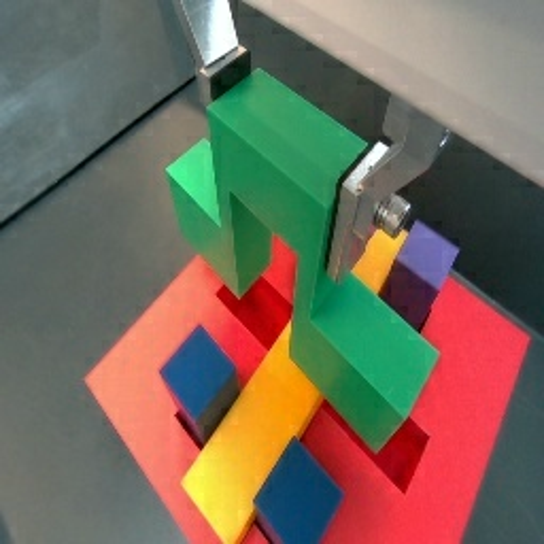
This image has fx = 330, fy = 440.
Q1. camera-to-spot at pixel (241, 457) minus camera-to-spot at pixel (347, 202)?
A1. It's 7.5 cm farther away.

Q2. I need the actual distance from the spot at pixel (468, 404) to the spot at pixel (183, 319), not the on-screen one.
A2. About 20.5 cm apart.

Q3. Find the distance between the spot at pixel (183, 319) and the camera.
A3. I'd estimate 25.2 cm.

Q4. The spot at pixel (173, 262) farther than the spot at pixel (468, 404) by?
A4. The gap is 11.9 cm.

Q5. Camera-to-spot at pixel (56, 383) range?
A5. 28.7 cm, roughly.

